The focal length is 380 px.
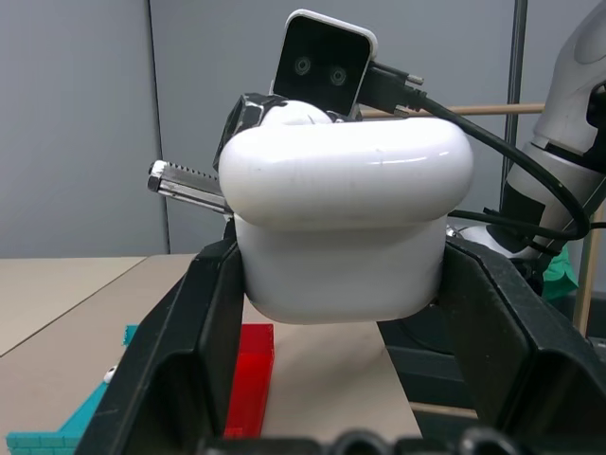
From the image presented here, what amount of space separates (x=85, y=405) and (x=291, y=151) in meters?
0.31

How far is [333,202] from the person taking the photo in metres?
0.07

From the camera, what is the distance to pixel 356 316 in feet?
0.30

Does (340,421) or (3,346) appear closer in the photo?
(340,421)

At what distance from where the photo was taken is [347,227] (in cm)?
7.7

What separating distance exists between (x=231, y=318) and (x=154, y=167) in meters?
0.09

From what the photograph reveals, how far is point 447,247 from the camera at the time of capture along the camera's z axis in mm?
89

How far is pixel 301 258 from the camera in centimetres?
8.6

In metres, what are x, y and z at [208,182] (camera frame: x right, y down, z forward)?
(-0.039, -0.020, 0.153)

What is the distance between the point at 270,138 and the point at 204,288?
1.23 inches

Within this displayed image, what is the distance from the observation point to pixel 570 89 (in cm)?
25.2

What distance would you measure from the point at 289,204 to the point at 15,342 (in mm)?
463

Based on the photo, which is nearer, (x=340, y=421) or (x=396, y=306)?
(x=396, y=306)

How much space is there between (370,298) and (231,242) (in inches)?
1.44

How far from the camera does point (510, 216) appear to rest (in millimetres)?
295

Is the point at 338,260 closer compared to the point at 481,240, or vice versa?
the point at 338,260

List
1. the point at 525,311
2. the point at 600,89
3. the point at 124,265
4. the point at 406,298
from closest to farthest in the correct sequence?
the point at 525,311 → the point at 406,298 → the point at 600,89 → the point at 124,265

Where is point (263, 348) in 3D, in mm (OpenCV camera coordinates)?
(-37, 111, 351)

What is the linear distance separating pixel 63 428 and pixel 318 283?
275 mm

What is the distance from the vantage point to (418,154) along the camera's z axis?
2.74 inches

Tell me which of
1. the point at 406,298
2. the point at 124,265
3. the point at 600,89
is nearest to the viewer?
the point at 406,298

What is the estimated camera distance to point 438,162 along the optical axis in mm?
70

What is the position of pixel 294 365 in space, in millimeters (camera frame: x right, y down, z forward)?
(-8, 122, 335)
